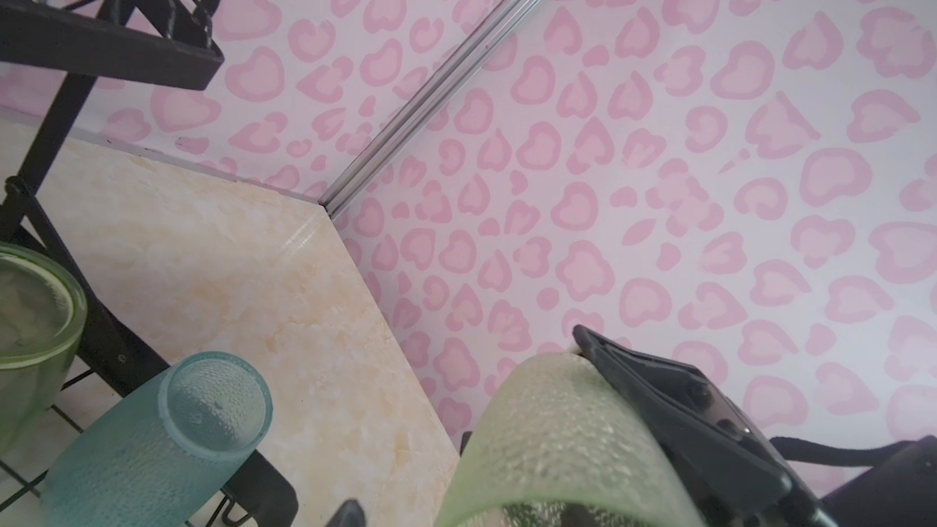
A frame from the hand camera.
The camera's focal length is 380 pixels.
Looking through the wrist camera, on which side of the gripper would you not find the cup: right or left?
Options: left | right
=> right
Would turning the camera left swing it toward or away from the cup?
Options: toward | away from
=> toward
